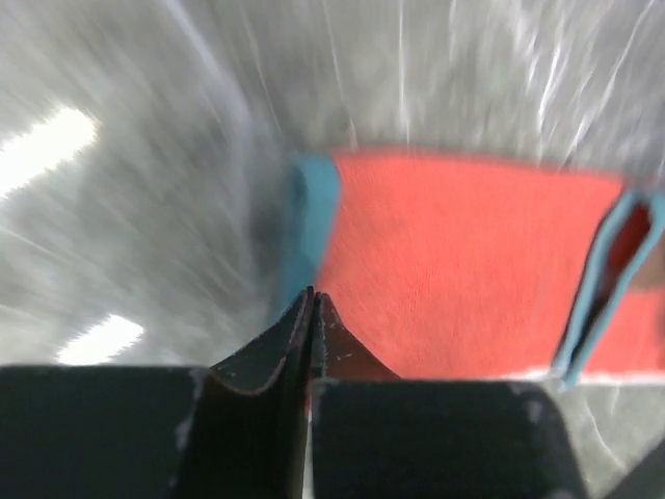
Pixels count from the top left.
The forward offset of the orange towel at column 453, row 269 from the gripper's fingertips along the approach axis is 40 millimetres.
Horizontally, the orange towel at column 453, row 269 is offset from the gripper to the right.
